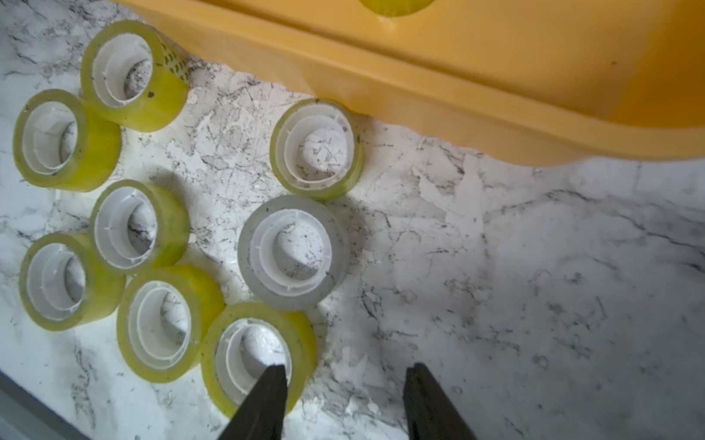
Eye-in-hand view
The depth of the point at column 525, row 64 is 12.8 cm.
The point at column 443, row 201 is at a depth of 13.2 cm.
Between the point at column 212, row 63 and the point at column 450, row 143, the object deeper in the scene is the point at column 212, row 63.
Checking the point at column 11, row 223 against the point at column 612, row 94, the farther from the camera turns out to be the point at column 11, row 223.
